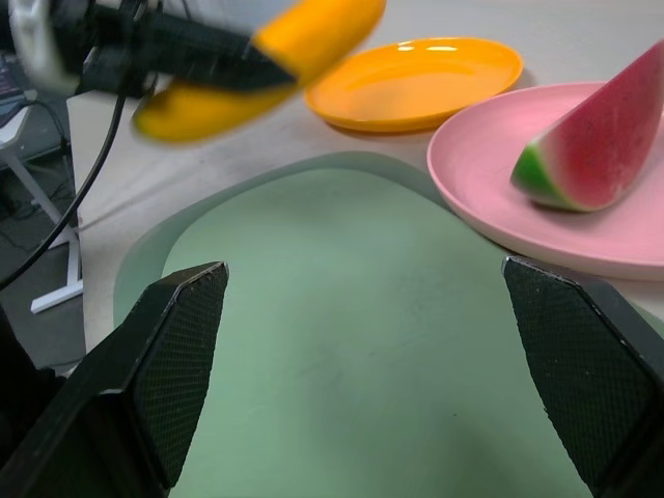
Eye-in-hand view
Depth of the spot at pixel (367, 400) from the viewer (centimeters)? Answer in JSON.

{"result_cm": 17}

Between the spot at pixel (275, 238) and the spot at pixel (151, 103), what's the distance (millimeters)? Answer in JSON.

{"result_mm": 101}

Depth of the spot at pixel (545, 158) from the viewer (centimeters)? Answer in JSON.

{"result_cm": 19}

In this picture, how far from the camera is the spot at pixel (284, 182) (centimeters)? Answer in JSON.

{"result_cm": 31}

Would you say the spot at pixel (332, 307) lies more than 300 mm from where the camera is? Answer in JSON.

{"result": false}

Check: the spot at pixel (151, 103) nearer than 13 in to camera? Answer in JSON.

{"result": true}

